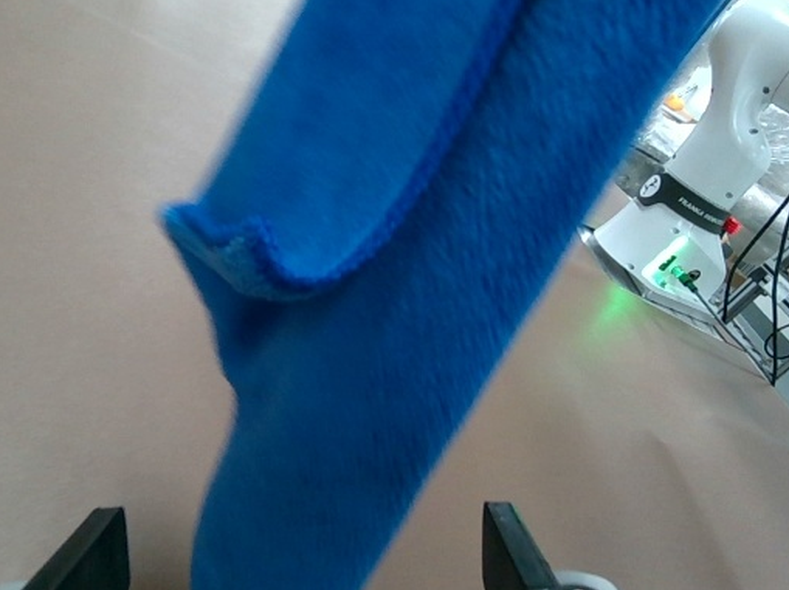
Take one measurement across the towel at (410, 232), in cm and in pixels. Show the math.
True size ≈ 7.7 cm
Edges: (241, 129), (530, 306)
Size in pixels = √((530 - 241)² + (306 - 129)²) = 339 px
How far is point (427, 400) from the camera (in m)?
0.141
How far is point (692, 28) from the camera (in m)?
0.114
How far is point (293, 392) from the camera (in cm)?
15.2
